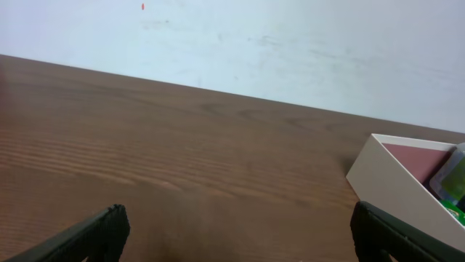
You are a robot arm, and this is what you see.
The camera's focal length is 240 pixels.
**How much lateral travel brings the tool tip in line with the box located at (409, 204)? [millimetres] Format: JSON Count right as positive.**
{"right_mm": 206}

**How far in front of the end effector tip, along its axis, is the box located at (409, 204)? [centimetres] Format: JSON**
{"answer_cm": 14.0}

